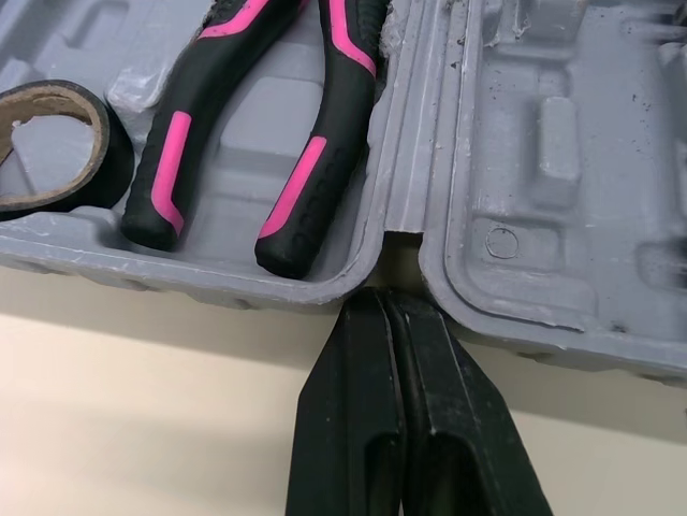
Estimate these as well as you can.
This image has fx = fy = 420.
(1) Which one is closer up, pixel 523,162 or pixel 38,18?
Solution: pixel 523,162
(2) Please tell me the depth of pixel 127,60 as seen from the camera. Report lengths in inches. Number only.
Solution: 4.5
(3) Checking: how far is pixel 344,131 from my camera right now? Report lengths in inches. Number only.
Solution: 3.8
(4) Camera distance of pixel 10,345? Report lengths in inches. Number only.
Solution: 4.1
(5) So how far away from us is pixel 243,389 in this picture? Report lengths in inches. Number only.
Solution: 3.8
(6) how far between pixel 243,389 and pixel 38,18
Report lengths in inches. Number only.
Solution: 5.1
